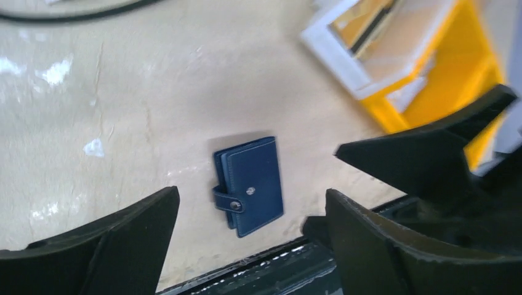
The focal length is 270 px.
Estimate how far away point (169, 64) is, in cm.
26.0
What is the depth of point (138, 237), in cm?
9.9
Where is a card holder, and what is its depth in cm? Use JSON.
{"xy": [247, 192], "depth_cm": 30.0}
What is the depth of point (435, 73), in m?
0.412
